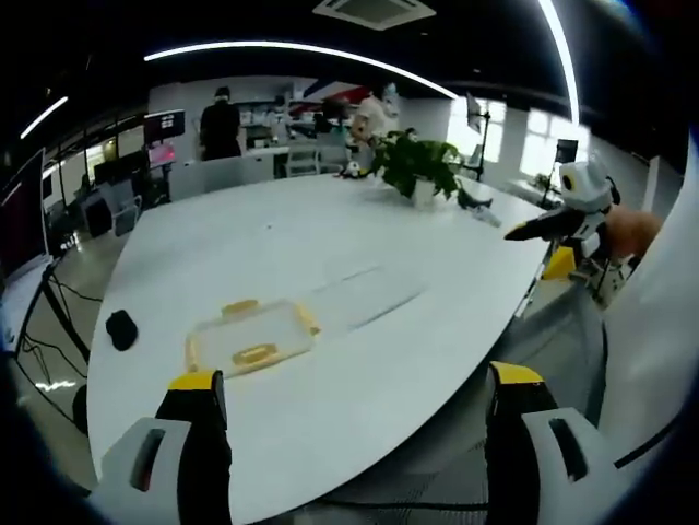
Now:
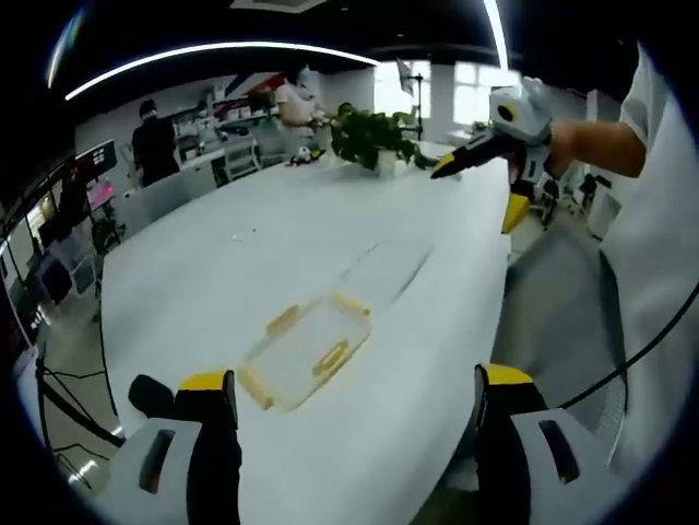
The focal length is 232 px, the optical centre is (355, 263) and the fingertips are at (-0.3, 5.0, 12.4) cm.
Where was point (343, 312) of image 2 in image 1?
[295, 322]
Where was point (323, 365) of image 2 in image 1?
[243, 358]
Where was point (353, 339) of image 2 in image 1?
[286, 348]
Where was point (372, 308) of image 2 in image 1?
[323, 329]
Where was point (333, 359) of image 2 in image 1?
[255, 357]
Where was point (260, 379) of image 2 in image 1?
[196, 348]
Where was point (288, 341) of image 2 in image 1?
[237, 328]
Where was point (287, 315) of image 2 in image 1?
[243, 306]
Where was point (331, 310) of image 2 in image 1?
[288, 316]
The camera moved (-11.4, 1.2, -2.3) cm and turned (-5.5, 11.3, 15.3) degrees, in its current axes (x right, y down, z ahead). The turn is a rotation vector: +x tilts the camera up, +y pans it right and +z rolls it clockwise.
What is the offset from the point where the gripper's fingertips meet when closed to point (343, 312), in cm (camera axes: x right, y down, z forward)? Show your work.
Match in image 1: (295, 322)
Lens distortion: small
Without the rotation = (295, 322) rotated by (5.5, -11.3, -15.3) degrees = (262, 323)
Shift in x = 262 − 343 = -81 px
Pixels from centre = 262 − 355 = -93 px
Depth = (focal length × move right − pixels from centre × move ahead) ÷ shift = (232 × (-11.4) − (-93) × (-2.3)) ÷ (-81) = (-2644.8 − 213.9) ÷ (-81) = -2858.7 ÷ (-81) = 35.3 cm
Right of the camera = (x − centre x) × depth ÷ focal length = (343 − 355) × 35.3 ÷ 232 = -1.8 cm
Down from the camera = (y − centre y) × depth ÷ focal length = (312 − 263) × 35.3 ÷ 232 = 7.5 cm
Offset = (right, down, depth) − fingertips = (-1.8, 7.5, 35.3) − (-0.3, 5.0, 12.4) = (-1.5, 2.5, 22.9) cm
Would closing now pinch that exact spot? no
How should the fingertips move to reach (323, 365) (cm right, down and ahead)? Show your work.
Match in image 1: (243, 358)
Lens distortion: too large to triangulate
Depth ≈ 25.2 cm
Right of the camera ≈ -3.7 cm
Down from the camera ≈ 12.0 cm
Offset = (right, down, depth) − fingertips = (-3.7, 12.0, 25.2) − (-0.3, 5.0, 12.4) = (-3.4, 7.0, 12.8) cm
Would closing now pinch that exact spot? no
